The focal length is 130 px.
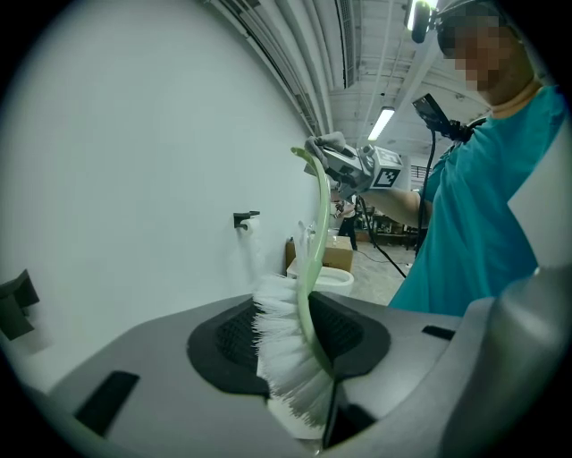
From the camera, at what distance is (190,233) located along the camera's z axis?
0.551 metres

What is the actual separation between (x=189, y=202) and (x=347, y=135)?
3.765 m

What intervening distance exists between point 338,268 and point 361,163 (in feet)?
4.926

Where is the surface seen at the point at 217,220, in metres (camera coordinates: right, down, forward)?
(-0.385, -0.039, 0.703)

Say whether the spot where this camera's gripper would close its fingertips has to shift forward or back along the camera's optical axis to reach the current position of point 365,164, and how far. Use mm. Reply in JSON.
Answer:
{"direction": "forward", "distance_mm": 155}

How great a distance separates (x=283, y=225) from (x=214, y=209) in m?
0.986

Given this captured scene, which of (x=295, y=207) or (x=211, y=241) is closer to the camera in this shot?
(x=211, y=241)

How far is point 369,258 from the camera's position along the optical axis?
2626 millimetres

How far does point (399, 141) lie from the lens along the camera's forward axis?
2419 mm

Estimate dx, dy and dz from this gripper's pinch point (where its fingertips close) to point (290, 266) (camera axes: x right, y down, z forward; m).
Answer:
(0.022, 0.357, 1.298)

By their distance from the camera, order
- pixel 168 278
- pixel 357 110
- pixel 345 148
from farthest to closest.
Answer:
1. pixel 357 110
2. pixel 168 278
3. pixel 345 148

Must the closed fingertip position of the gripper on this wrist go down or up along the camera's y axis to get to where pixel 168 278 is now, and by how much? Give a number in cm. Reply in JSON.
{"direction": "down", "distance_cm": 16.2}

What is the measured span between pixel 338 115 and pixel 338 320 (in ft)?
10.636

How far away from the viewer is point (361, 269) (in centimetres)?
221.7

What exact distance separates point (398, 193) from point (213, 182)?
0.790m

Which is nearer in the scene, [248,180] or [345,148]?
[345,148]

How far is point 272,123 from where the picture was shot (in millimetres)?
1132

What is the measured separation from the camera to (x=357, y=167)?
262mm

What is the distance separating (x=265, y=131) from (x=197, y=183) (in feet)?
2.781

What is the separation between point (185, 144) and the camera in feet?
1.515

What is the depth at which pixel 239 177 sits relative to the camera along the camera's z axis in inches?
32.84

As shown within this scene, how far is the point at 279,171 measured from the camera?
54.23 inches

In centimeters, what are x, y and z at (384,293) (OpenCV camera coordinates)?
(135.0, 91.9, 153.0)

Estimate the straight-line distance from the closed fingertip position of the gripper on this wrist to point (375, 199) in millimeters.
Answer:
349

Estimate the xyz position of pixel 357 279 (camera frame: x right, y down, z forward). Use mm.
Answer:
(1097, 818, 1919)

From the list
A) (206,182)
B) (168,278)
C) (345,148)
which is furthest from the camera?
(206,182)
